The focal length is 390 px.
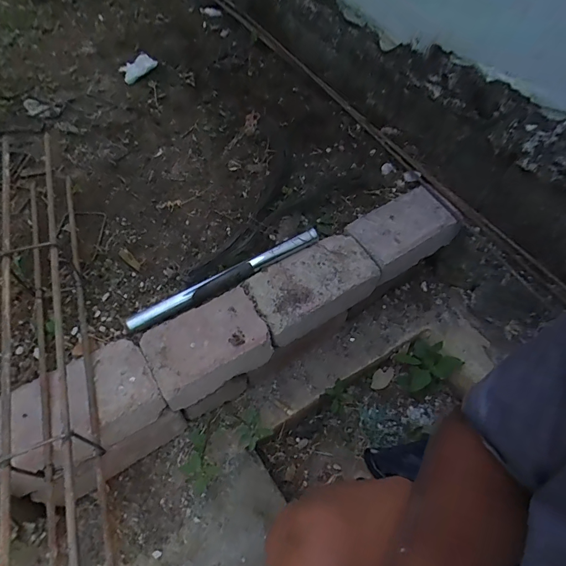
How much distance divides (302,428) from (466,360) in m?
0.32

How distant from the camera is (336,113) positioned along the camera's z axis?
2.863 ft

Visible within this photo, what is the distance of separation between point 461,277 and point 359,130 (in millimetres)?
376

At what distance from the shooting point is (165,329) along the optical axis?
56.4 centimetres

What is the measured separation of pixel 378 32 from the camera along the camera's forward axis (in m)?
0.76

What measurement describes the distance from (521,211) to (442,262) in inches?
6.78

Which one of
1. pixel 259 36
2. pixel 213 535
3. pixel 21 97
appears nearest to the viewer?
pixel 213 535

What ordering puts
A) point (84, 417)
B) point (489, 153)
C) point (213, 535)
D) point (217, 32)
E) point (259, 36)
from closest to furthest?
point (84, 417) → point (213, 535) → point (489, 153) → point (259, 36) → point (217, 32)

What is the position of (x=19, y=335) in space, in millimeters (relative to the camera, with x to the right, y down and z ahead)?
(-373, 74, 546)

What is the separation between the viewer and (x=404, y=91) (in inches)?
30.46

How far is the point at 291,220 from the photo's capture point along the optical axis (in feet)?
2.28

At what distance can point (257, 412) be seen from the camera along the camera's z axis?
65.1 centimetres

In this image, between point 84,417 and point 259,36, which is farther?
point 259,36

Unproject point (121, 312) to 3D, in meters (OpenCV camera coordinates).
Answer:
(-0.246, 0.045, 0.590)

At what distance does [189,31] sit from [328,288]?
1056 millimetres

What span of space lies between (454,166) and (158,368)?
2.069ft

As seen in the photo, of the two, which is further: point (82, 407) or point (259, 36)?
point (259, 36)

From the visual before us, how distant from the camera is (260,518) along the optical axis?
1.927ft

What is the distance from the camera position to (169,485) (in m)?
0.59

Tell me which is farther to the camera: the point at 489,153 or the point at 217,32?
the point at 217,32

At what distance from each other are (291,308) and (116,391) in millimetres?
266

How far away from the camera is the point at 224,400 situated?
0.65 m

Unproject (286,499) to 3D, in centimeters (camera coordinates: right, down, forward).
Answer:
(0.5, 34.4, 61.4)
